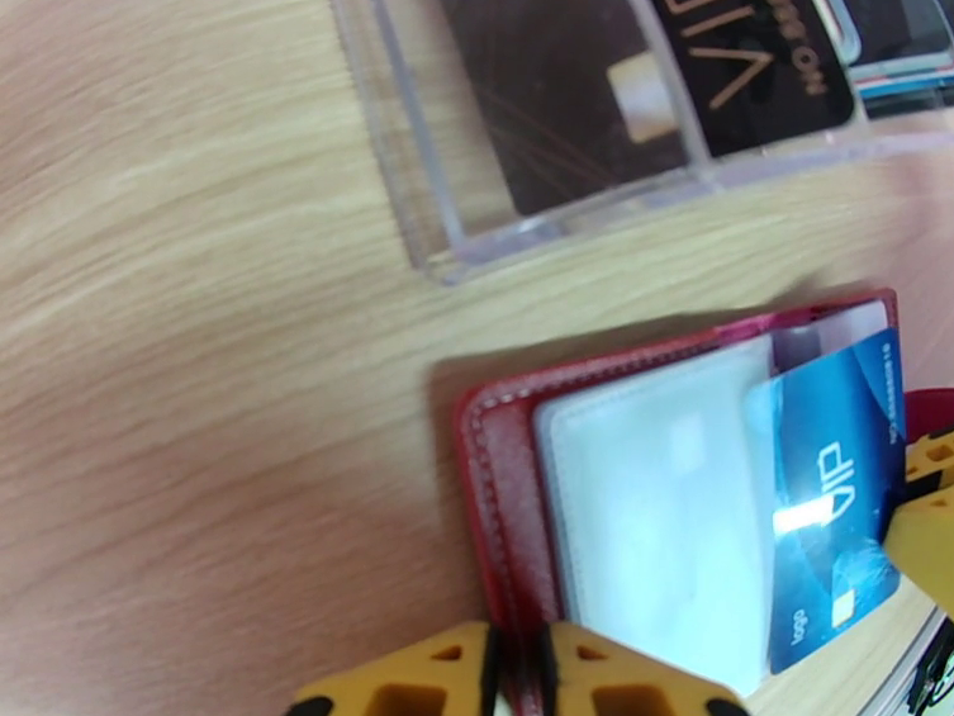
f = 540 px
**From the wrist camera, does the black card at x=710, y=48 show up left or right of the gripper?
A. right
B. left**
A. right

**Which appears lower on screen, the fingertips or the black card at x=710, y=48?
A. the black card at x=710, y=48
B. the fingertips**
B. the fingertips

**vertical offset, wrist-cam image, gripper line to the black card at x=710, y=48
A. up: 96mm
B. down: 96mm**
A. up: 96mm

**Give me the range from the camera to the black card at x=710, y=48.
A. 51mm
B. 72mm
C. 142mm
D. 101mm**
A. 51mm

